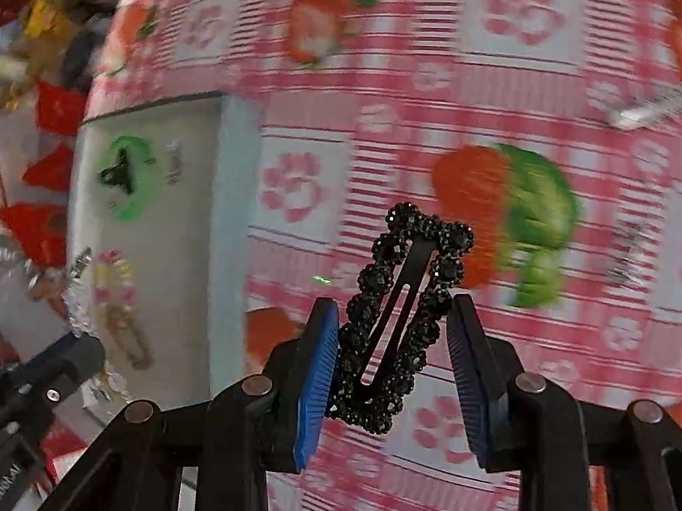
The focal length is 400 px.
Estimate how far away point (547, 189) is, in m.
0.200
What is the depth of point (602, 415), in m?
0.066
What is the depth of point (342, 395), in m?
0.124
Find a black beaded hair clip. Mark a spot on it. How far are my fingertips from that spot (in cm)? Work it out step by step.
Where the fingertips would meet: pixel (393, 319), depth ≈ 12.9 cm
Black beaded hair clip: pixel (409, 242), depth ≈ 12.7 cm
Ahead = object depth - fingertip depth = 12.7 - 12.9 = -0.2 cm
Right of the fingertips ≈ 0.5 cm
Down from the fingertips ≈ -2.6 cm
Straight-line distance = sqrt(ahead^2 + right^2 + down^2) = sqrt((-0.2)^2 + 0.5^2 + (-2.6)^2) = 2.7 cm
